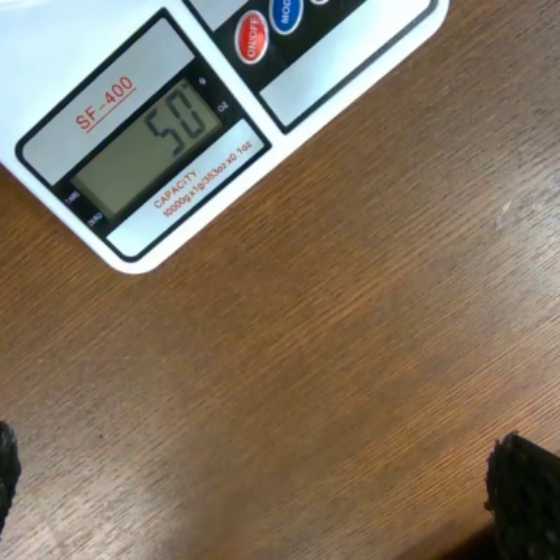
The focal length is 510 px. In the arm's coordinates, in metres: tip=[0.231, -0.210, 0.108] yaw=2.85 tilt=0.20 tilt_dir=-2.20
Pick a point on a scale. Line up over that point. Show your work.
Scale: at (139, 101)
Spot straight below the gripper: (241, 286)
Error right in the picture ≈ -0.034 m
Error up in the picture ≈ 0.070 m
Picture right, in the arm's axes = (cos(yaw), sin(yaw)) = (cos(2.85), sin(2.85)) = (-0.958, 0.287)
Picture up, in the arm's axes = (-sin(yaw), cos(yaw)) = (-0.287, -0.958)
Move = error right × picture right + error up × picture up = -0.034 × (-0.958, 0.287) + 0.070 × (-0.287, -0.958) = (0.012, -0.077) m
New position = tip + move = (0.231, -0.210) + (0.012, -0.077) = (0.243, -0.287) m
Length of the move = √(0.012² + (-0.077)²) = 0.078 m
Lined up before moving (within 0.02 m)? 0.078 ≥ 0.02, so no
